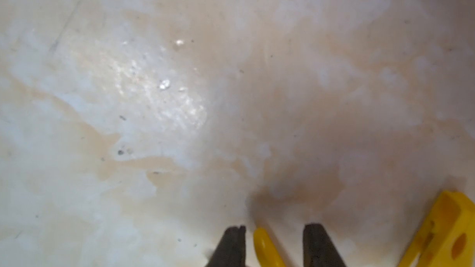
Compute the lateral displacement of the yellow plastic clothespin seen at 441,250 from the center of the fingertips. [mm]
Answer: 60 millimetres to the right, roughly.
